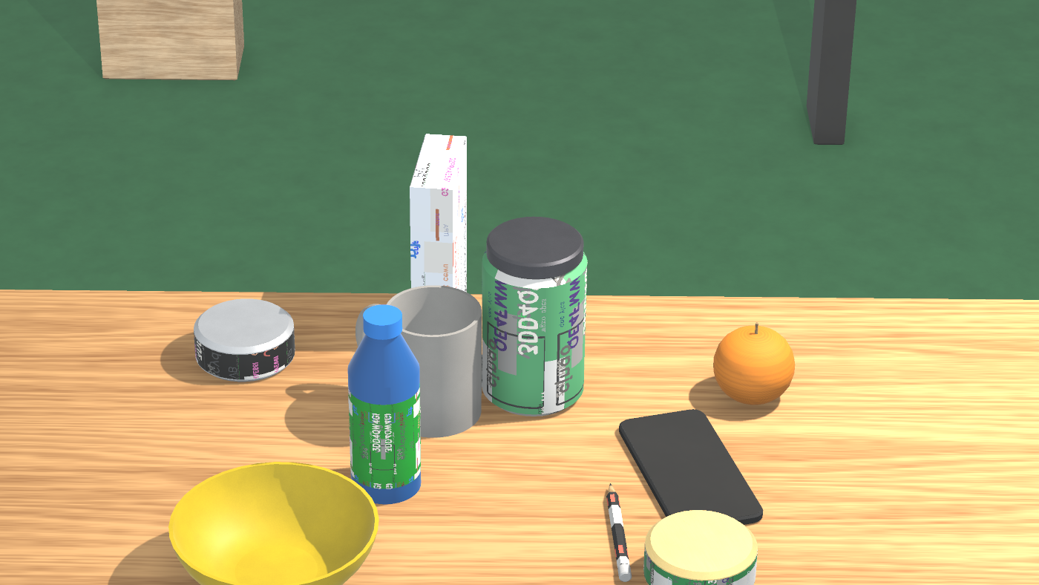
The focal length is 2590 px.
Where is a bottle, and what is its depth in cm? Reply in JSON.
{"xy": [384, 410], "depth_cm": 199.9}
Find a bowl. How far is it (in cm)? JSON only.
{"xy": [274, 526], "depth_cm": 200.5}
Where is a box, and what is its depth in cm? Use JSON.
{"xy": [439, 213], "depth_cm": 216.2}
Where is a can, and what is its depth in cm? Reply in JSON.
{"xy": [700, 551], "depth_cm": 194.2}
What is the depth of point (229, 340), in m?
2.182
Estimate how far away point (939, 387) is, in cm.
219.5
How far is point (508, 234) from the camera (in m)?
2.113
